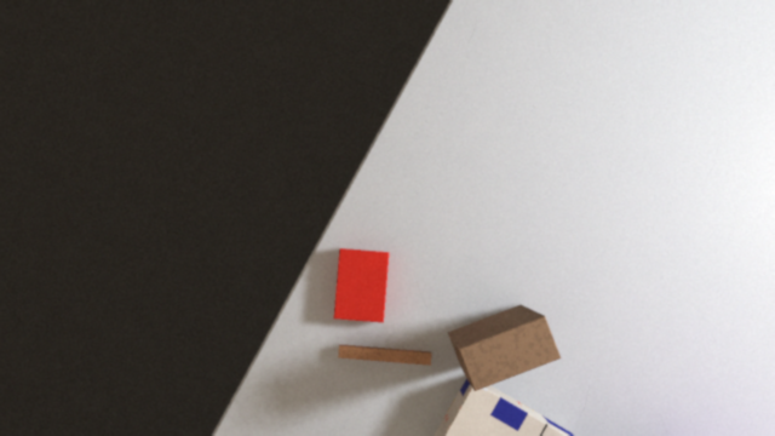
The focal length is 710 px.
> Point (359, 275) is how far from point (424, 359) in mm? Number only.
84
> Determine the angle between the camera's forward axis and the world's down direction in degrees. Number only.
2
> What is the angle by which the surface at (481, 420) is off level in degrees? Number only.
0
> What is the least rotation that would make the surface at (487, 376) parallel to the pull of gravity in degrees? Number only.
90
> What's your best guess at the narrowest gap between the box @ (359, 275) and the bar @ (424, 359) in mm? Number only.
21
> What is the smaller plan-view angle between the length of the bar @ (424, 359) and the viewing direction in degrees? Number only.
84
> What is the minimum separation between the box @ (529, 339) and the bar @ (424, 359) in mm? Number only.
18
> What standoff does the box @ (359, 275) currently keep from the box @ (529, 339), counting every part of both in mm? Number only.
52
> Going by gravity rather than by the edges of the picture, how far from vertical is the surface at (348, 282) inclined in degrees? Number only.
90
